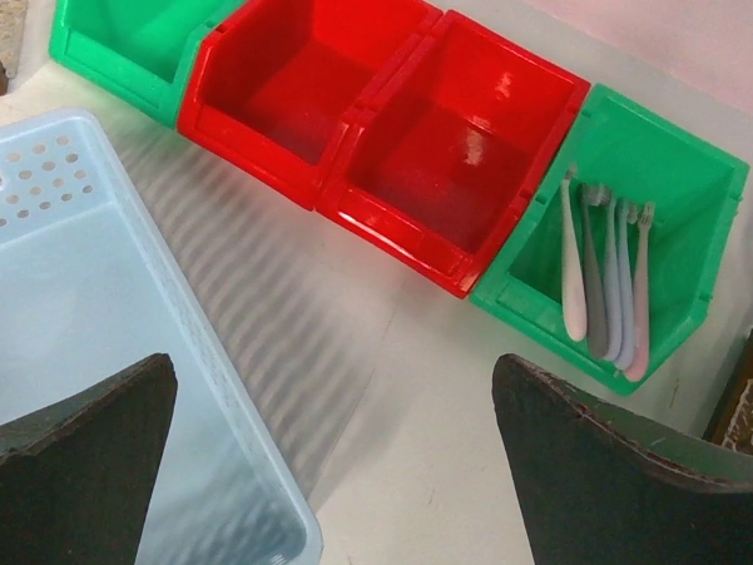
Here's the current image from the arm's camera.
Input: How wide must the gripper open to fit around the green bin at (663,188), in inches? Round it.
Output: 5 in
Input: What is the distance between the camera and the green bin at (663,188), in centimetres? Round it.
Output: 41 cm
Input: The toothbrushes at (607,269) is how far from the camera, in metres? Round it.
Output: 0.37 m
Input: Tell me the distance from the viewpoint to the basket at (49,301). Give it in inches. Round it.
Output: 14 in
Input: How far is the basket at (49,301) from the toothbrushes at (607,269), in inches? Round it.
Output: 15 in
